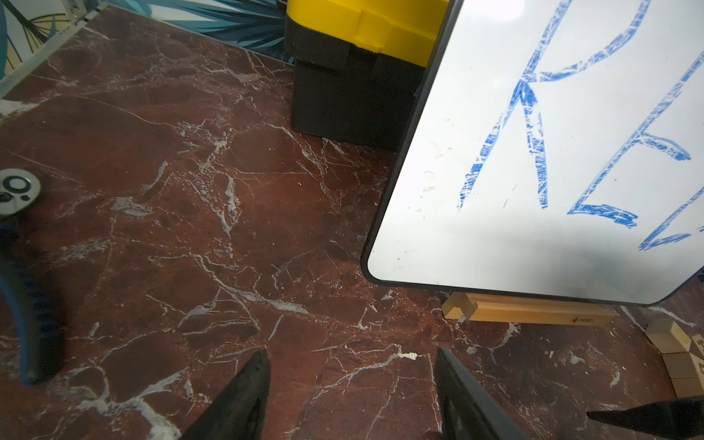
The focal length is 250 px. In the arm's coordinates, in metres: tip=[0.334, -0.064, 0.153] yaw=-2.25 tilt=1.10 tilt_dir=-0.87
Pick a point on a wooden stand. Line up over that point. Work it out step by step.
Wooden stand: pixel (482, 307)
Spot straight below the gripper: (293, 379)
Offset right in the picture ≈ 0.154 m
Offset up in the picture ≈ 0.051 m
Picture right, in the arm's axes = (cos(yaw), sin(yaw)) = (cos(-2.25), sin(-2.25)) = (-0.628, -0.778)
Picture up, in the arm's axes = (-sin(yaw), cos(yaw)) = (0.778, -0.628)
Move = offset right × picture right + offset up × picture up = 0.154 × (-0.628, -0.778) + 0.051 × (0.778, -0.628) = (-0.057, -0.152) m
New position = tip + move = (0.334, -0.064) + (-0.057, -0.152) = (0.277, -0.216) m
Distance to move = √((-0.057)² + (-0.152)²) = 0.162 m
Lined up already (within 0.02 m)? 0.162 ≥ 0.02, so no
